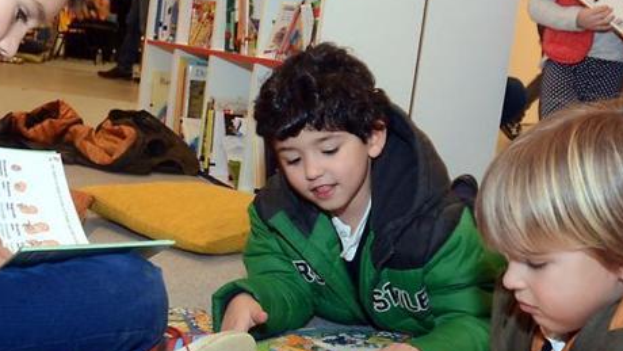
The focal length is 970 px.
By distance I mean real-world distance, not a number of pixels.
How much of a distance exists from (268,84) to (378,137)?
0.24 meters

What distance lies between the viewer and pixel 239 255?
260cm

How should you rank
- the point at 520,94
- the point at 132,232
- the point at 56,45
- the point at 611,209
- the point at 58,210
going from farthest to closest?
the point at 56,45
the point at 520,94
the point at 132,232
the point at 58,210
the point at 611,209

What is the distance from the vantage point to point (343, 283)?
1926 millimetres

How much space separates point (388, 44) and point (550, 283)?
203 centimetres

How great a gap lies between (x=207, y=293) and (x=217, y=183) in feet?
5.02

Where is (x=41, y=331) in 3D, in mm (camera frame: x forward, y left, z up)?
(1272, 361, -208)

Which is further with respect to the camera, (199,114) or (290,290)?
(199,114)

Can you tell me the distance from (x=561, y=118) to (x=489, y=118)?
2.21m

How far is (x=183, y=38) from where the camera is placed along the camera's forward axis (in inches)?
174

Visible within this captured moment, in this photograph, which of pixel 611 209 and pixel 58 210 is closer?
pixel 611 209

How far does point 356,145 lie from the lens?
5.96 ft

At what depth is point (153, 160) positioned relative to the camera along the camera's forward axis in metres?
3.67

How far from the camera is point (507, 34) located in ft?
11.2

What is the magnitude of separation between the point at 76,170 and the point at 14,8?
229 cm

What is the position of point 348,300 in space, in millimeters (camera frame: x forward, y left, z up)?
(1960, -74, -252)

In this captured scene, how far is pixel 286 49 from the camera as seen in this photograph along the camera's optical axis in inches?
135

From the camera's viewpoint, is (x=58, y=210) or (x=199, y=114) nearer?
(x=58, y=210)

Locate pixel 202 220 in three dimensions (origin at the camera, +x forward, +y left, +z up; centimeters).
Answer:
(263, 30, -12)

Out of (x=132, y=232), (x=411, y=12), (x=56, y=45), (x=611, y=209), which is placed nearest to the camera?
(x=611, y=209)

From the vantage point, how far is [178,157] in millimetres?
3772

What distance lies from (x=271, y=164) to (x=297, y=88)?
735mm

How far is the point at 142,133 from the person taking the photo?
12.1ft
